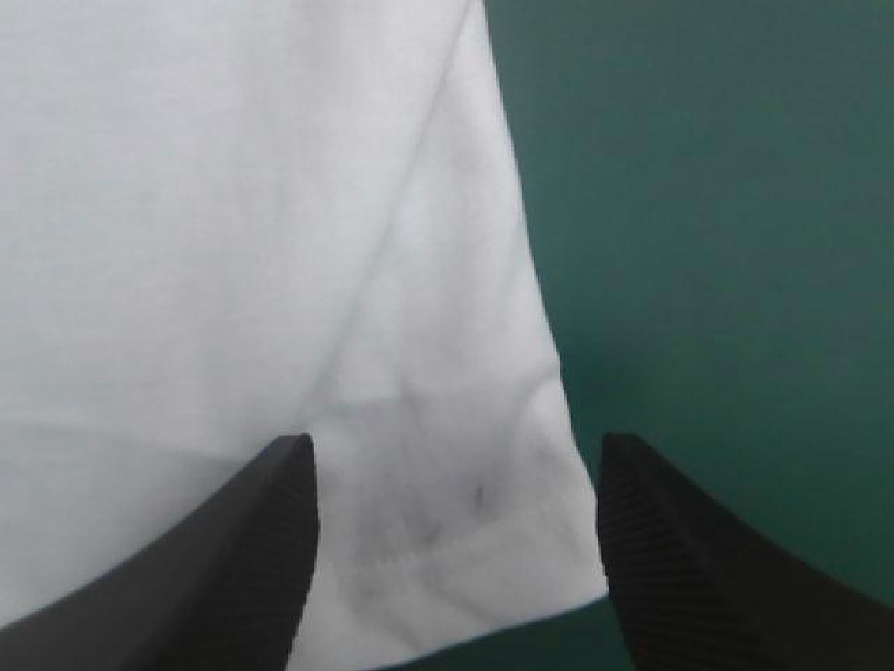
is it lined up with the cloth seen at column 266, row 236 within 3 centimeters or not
no

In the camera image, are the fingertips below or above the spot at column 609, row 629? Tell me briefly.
In the camera image, the fingertips are above the spot at column 609, row 629.

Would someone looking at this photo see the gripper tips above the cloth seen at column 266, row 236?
No.

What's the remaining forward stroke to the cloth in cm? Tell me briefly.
3.8 centimeters from the fingertips.

